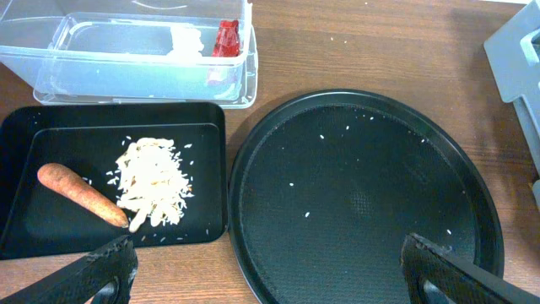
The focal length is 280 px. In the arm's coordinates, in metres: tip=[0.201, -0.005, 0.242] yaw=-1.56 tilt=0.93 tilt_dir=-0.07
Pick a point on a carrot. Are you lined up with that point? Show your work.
Carrot: at (59, 178)
Going straight down, the gripper lands at: (248, 278)
Offset right in the picture ≈ -0.224 m
Offset up in the picture ≈ 0.102 m
Picture right, in the arm's axes = (cos(yaw), sin(yaw)) = (cos(-1.56), sin(-1.56)) = (0.011, -1.000)
Picture up, in the arm's axes = (-sin(yaw), cos(yaw)) = (1.000, 0.011)
Move = offset right × picture right + offset up × picture up = -0.224 × (0.011, -1.000) + 0.102 × (1.000, 0.011) = (0.100, 0.225) m
Target = tip + move = (0.201, -0.005) + (0.100, 0.225) = (0.301, 0.220) m
Distance to move = √(0.100² + 0.225²) = 0.246 m
Lined up (within 0.02 m)? 0.246 ≥ 0.02, so no
